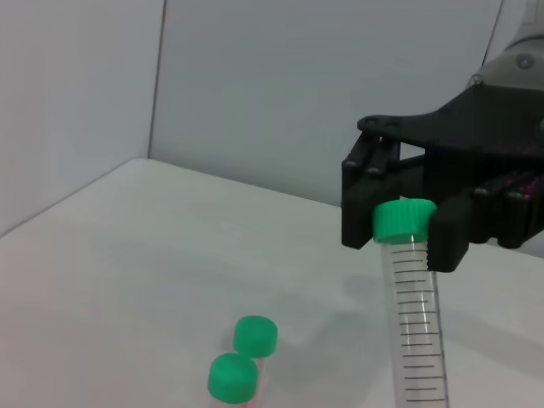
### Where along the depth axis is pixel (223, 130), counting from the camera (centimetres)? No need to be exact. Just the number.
80

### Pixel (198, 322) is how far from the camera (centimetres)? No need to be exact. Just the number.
49

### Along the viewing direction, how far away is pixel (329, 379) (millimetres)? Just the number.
458

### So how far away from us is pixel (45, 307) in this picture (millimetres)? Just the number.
477

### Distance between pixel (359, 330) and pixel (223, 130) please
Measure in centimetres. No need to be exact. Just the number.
37

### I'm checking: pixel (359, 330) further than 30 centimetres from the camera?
yes

